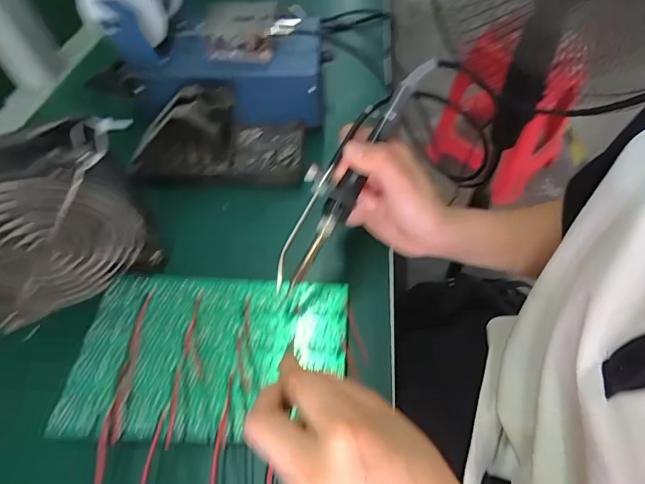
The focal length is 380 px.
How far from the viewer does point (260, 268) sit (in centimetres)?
45.4

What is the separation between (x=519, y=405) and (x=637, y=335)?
0.140 meters

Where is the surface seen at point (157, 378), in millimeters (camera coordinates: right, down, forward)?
(-105, 86, 259)

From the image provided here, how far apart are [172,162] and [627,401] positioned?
14.26 inches

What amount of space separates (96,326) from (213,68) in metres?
0.240

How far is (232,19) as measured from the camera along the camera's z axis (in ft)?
1.205

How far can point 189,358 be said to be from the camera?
26.5cm

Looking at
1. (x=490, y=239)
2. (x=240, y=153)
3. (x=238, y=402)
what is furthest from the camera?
(x=240, y=153)

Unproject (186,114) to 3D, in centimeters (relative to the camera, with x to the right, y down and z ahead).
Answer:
(-11.2, -10.7, 32.3)

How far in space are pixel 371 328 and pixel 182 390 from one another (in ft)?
0.500

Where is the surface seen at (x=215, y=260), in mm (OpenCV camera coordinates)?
(-117, 19, 436)

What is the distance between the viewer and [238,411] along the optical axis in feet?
0.804

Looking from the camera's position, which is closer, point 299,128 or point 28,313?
point 28,313

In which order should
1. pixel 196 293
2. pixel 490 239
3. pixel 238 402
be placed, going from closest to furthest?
pixel 238 402 → pixel 196 293 → pixel 490 239

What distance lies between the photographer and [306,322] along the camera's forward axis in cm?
27.2

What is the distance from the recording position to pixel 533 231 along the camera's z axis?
0.327 meters

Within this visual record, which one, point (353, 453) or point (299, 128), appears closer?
point (353, 453)

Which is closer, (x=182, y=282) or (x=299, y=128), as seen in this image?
(x=182, y=282)

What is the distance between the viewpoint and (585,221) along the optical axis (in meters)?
0.278

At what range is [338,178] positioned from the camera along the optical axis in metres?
0.270

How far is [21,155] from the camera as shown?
23.1 cm

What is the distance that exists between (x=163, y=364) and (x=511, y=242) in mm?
288

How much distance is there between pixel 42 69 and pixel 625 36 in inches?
27.63
